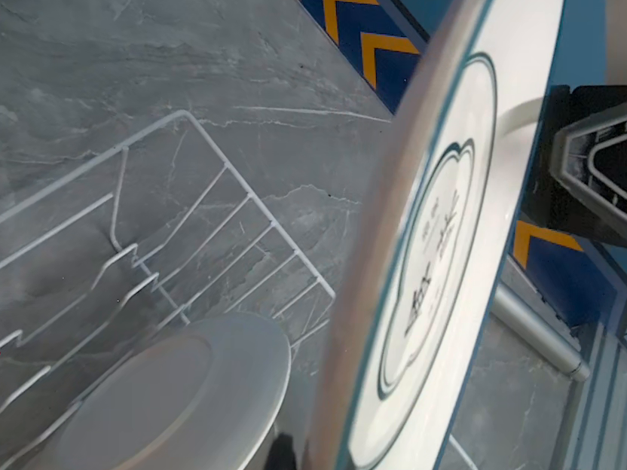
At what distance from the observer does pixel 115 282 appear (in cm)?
40.7

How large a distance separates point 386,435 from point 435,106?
9.5 cm

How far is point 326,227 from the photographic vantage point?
0.533 metres

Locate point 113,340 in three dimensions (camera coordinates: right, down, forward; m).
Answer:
(-0.152, 0.072, 0.394)

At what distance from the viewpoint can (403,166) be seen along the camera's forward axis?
0.073m

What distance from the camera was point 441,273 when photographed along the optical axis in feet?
0.519

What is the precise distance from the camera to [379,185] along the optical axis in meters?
0.074

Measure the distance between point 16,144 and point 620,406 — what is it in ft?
2.462

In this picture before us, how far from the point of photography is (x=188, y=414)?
0.892 ft

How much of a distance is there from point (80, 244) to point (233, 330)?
0.529 ft

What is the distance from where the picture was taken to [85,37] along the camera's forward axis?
46.3 centimetres

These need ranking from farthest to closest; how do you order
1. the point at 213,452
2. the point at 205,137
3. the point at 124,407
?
the point at 205,137 > the point at 124,407 > the point at 213,452

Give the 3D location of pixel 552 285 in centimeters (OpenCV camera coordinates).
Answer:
(34.3, 6.3, 74.7)

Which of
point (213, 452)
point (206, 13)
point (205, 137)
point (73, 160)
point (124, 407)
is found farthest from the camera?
point (206, 13)

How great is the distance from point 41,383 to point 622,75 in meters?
0.394

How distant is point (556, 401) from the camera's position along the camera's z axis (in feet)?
2.071

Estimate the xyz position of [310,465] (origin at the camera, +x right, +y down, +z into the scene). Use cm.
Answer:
(-0.1, 3.1, 7.8)

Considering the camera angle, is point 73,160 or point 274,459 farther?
point 73,160

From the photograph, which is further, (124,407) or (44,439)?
(44,439)

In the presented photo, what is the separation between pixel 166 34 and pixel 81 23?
83 millimetres

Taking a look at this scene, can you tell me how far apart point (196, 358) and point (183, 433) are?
0.162 feet

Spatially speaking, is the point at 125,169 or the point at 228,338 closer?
the point at 228,338

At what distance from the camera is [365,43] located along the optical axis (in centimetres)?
69.4
